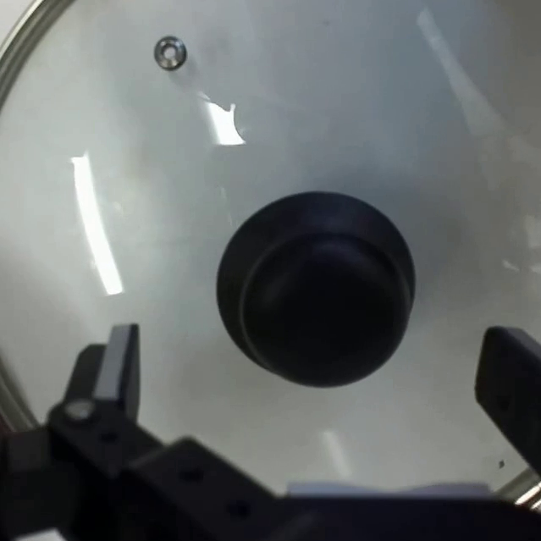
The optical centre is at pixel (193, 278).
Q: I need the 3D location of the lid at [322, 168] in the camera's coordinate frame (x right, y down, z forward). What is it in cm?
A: 4.6, -3.7, 21.5
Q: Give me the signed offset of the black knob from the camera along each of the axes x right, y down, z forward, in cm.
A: 3.5, 0.1, 17.0
